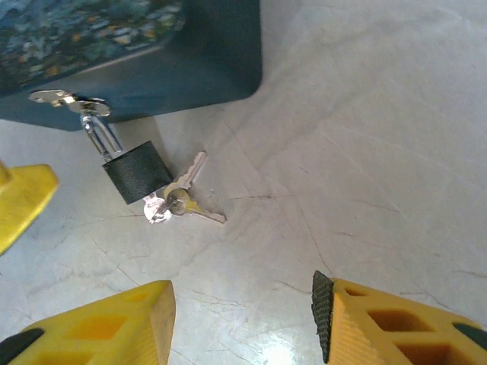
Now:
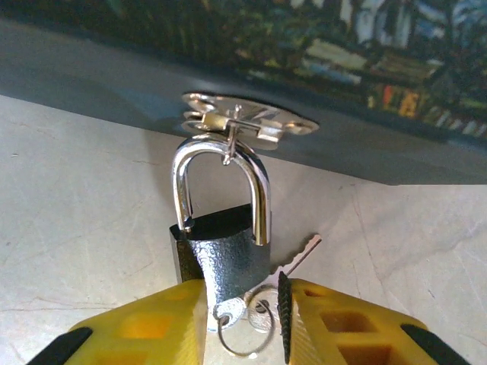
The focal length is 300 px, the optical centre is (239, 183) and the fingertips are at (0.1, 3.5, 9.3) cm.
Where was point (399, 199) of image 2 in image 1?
[257, 105]
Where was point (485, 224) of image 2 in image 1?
[343, 96]
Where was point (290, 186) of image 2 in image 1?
[184, 125]
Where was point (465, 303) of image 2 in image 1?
[340, 170]
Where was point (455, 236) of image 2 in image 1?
[315, 117]
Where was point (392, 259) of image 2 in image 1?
[263, 151]
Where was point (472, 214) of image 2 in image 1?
[327, 93]
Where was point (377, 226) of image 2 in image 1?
[245, 130]
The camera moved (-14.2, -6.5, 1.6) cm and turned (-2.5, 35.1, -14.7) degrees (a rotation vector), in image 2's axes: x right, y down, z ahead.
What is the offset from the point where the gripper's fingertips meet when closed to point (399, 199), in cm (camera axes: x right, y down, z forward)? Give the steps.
Same point in image 1: (257, 105)
Lens distortion: small
With the camera's turn undone = (257, 105) rotated by (2.5, -35.1, 14.7) degrees = (82, 60)
Disparity in x = 82 - 399 = -317 px
Pixels from centre = 82 - 239 = -157 px
Depth = (focal length × move right - pixels from centre × move ahead) / disparity = (300 × (-14.2) - (-157) × 1.6) / (-317) = (-4260 - (-251.2)) / (-317) = -4008.8 / (-317) = 12.6 cm
Right of the camera = (x - centre x) × depth / focal length = (399 - 239) × 12.6 / 300 = 6.7 cm
Down from the camera = (y - centre y) × depth / focal length = (199 - 183) × 12.6 / 300 = 0.7 cm
Offset = (right, down, depth) - fingertips = (6.7, 0.7, 12.6) - (0.1, 3.5, 9.3) = (6.6, -2.8, 3.3) cm
Would closing now pinch that exact spot? no
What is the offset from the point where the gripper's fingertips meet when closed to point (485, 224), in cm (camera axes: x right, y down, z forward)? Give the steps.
Same point in image 1: (343, 96)
Lens distortion: small
With the camera's turn undone = (343, 96) rotated by (2.5, -35.1, 14.7) degrees = (176, 90)
Disparity in x = 176 - 485 = -309 px
Pixels from centre = 176 - 239 = -63 px
Depth = (focal length × move right - pixels from centre × move ahead) / disparity = (300 × (-14.2) - (-63) × 1.6) / (-309) = (-4260 - (-100.8)) / (-309) = -4159.2 / (-309) = 13.5 cm
Right of the camera = (x - centre x) × depth / focal length = (485 - 239) × 13.5 / 300 = 11.1 cm
Down from the camera = (y - centre y) × depth / focal length = (224 - 183) × 13.5 / 300 = 1.8 cm
Offset = (right, down, depth) - fingertips = (11.1, 1.8, 13.5) - (0.1, 3.5, 9.3) = (11.0, -1.7, 4.2) cm
Would closing now pinch that exact spot? no
